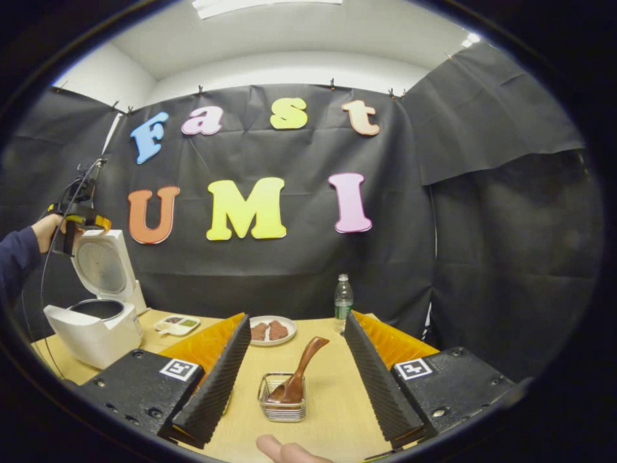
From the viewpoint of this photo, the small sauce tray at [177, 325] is 57.5 cm away.
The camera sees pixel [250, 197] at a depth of 88.2 cm.
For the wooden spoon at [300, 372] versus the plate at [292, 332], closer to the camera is the wooden spoon.
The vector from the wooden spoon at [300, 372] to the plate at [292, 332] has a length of 34.8 cm.
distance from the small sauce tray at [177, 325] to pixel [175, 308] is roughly 22.2 cm
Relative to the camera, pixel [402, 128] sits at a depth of 100.4 cm.
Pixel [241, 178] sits 88.3 cm from the camera.
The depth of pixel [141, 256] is 71.1 cm.
